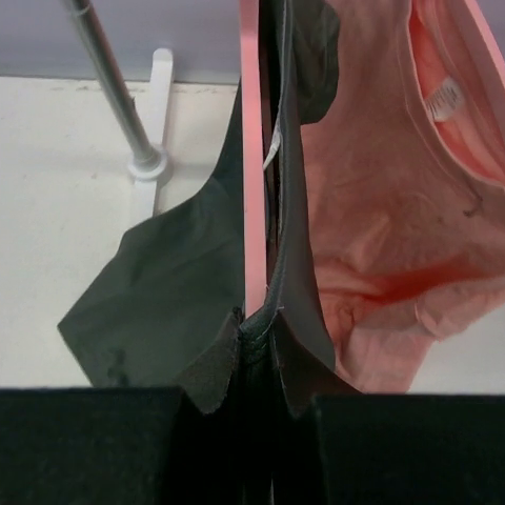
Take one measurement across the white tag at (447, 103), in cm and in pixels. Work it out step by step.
True size ≈ 2.2 cm
Edges: (434, 90), (455, 111)
Size in the image = √((455 − 434)² + (111 − 90)²) = 30 px
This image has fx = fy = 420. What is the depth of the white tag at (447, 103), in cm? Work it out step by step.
Distance = focal length × true size ÷ size in the image = 420 × 2.2 ÷ 30 = 30.8 cm
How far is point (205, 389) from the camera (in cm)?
8.1
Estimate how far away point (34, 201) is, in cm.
55.6
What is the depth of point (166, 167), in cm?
54.0
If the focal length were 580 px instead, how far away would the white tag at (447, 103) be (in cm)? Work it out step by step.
Distance = focal length × true size ÷ size in the image = 580 × 2.2 ÷ 30 = 42.5 cm
